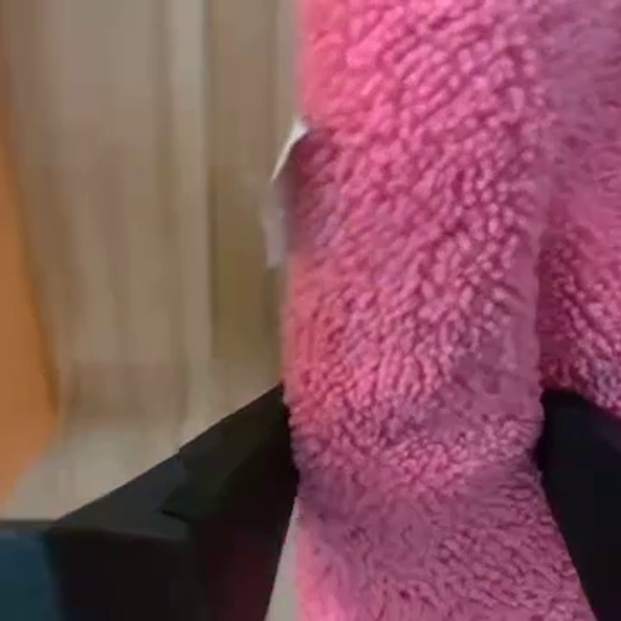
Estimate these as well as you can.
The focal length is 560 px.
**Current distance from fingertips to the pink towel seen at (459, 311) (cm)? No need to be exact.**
3 centimeters, roughly.

